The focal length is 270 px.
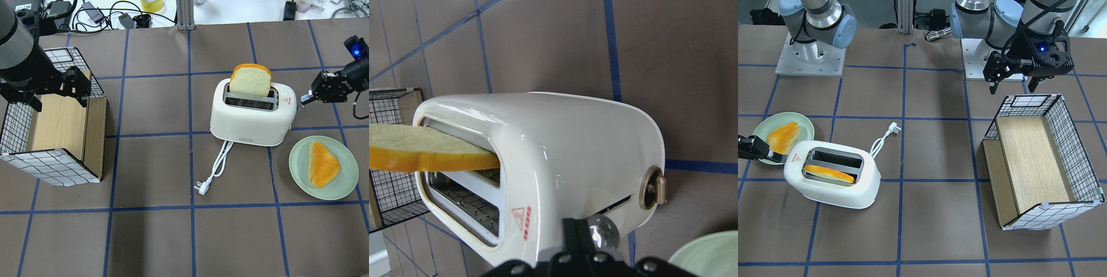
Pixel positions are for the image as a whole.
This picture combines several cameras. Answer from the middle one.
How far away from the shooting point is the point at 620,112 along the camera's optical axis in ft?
0.76

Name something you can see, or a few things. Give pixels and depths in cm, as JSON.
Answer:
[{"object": "toaster", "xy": [588, 150], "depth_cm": 18.0}, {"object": "silver lever knob", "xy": [602, 231], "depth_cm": 15.7}]

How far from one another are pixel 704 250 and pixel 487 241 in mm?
197

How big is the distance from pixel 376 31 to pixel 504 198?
89.1 cm

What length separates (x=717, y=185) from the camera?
0.24m

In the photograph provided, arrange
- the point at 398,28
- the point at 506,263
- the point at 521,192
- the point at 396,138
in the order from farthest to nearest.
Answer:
the point at 398,28, the point at 396,138, the point at 521,192, the point at 506,263

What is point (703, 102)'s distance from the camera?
0.779 ft

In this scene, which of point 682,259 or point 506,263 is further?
point 682,259

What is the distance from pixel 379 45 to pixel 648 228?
91.2 cm

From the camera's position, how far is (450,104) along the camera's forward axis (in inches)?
9.30

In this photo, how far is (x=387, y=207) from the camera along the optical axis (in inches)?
30.26

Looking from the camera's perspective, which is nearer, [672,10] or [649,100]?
[672,10]

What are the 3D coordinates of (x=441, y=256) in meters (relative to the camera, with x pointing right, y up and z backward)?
(-0.334, -0.349, -0.802)

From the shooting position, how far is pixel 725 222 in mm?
243

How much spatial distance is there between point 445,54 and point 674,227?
0.51 m

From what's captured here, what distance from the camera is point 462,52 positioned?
19.65 inches

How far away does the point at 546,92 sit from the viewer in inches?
13.97

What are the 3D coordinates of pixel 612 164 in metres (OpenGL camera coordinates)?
(0.042, -0.019, -0.192)
